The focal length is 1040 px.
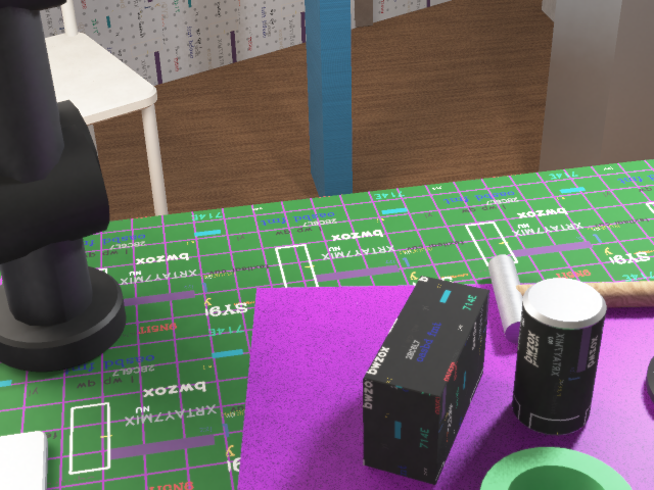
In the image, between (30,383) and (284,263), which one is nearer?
(30,383)

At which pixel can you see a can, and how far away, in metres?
(557, 355), 0.828 metres

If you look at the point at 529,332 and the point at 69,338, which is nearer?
the point at 529,332

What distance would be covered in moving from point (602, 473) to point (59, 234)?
493 millimetres

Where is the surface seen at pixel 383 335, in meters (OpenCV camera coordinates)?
(0.054, 0.086, 0.997)

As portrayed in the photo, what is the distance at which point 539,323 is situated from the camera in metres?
0.821

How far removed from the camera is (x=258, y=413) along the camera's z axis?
91.0 cm

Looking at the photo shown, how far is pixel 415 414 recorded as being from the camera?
80.3 centimetres

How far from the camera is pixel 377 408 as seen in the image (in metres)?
0.815

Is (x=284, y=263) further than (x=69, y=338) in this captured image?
Yes

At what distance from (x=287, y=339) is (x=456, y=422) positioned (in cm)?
20.2

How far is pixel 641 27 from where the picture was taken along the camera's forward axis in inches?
79.25

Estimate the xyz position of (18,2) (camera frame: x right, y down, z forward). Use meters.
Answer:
(-0.239, -0.188, 0.808)

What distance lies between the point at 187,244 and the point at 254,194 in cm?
153.9

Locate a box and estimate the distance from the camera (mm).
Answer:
(424,379), 800 mm

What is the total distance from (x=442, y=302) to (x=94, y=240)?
1.462ft

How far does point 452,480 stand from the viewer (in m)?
0.840

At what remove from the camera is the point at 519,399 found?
0.879m

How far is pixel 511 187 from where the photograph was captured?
4.007 feet
